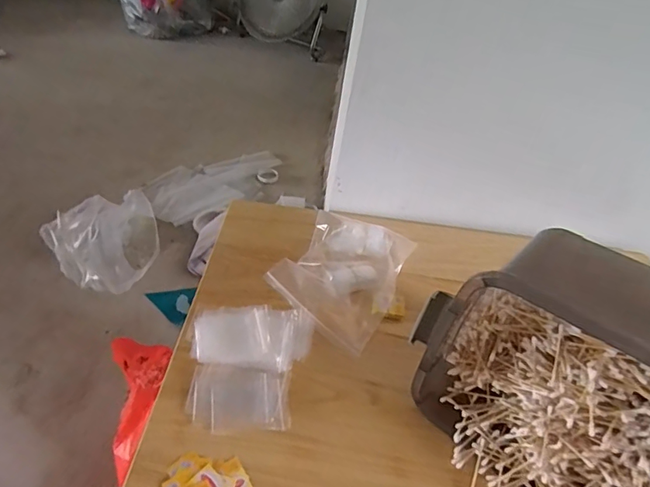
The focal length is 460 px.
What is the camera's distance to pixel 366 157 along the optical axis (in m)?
0.852

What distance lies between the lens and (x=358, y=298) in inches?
28.82

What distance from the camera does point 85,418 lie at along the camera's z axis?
3.455ft

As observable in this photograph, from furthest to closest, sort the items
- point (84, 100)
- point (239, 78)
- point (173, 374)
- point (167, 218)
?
point (239, 78)
point (84, 100)
point (167, 218)
point (173, 374)

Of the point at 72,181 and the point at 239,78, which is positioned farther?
the point at 239,78

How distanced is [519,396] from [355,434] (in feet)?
0.667

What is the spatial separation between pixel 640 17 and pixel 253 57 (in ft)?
6.526

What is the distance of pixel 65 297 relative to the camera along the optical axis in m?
1.339

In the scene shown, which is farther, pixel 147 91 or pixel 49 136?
pixel 147 91

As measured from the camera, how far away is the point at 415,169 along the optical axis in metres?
0.866

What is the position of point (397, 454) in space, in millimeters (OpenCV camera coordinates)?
(87, 261, 583)

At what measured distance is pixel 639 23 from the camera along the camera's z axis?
2.405ft

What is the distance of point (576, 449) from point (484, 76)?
0.574 m

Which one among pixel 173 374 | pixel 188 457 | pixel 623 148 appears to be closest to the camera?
pixel 188 457

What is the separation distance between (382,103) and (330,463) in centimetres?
57.9

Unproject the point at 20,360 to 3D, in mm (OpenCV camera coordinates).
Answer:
(-841, 324, 1187)

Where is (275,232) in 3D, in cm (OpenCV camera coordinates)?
(-9.1, -2.1, 81.5)

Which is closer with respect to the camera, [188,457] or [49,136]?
[188,457]

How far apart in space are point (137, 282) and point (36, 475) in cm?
54.9

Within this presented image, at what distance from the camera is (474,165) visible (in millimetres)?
856

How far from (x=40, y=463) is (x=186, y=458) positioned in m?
0.682

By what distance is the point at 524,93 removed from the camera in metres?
0.806

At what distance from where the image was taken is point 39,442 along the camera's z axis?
100.9cm
